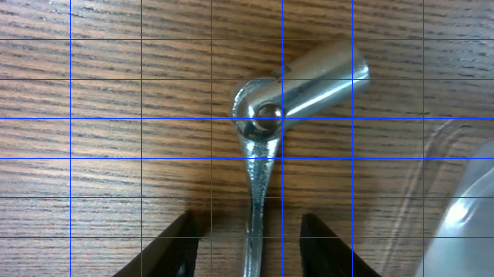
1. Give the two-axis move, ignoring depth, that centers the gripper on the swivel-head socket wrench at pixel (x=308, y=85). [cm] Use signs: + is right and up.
+1.5, +5.0
